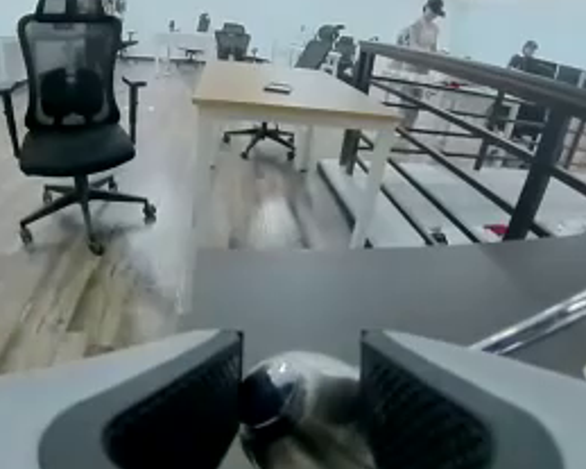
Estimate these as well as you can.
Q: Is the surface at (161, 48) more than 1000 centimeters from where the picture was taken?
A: nope
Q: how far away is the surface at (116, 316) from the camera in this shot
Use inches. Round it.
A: The depth is 54 inches.
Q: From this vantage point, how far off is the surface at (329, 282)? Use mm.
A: About 401 millimeters from the camera.
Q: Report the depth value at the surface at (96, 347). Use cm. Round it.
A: I'd estimate 124 centimeters.
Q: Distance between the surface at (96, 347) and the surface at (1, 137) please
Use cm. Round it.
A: It comes to 273 centimeters.
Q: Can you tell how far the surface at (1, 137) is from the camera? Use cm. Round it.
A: 258 centimeters.
